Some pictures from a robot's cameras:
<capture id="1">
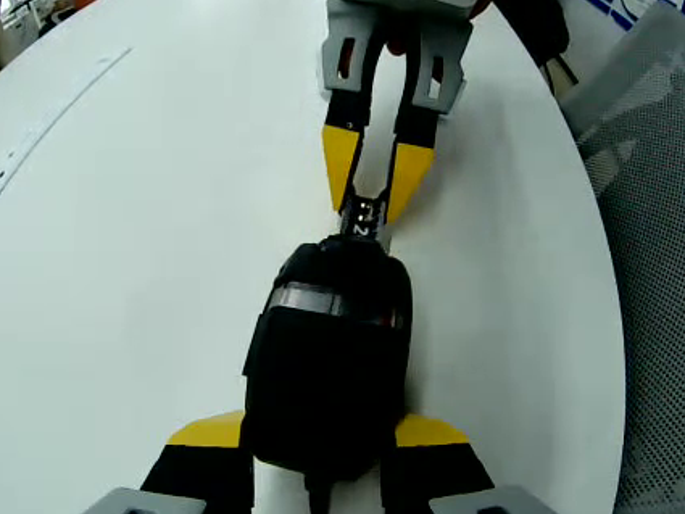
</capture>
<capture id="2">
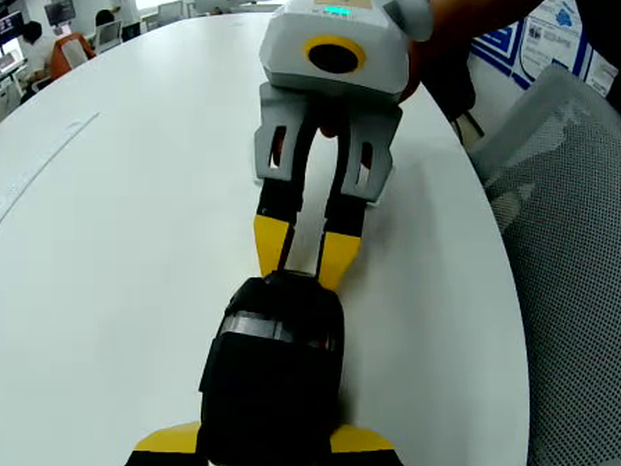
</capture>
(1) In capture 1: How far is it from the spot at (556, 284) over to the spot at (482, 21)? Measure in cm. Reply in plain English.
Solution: Best guess: 43.7 cm.
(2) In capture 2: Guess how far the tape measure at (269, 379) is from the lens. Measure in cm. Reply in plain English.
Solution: It's roughly 7.9 cm from the lens.
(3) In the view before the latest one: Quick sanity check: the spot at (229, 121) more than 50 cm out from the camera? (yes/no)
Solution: No
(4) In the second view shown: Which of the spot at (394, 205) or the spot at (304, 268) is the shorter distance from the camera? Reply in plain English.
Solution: The spot at (304, 268), it seems.
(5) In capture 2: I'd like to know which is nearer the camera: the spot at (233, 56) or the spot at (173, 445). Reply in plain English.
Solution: Going with the spot at (173, 445).
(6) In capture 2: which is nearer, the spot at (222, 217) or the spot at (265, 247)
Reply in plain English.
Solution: I'd say the spot at (265, 247).
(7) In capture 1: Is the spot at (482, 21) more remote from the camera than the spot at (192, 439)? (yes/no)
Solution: Yes
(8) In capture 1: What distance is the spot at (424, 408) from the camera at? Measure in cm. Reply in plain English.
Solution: 15.7 cm.
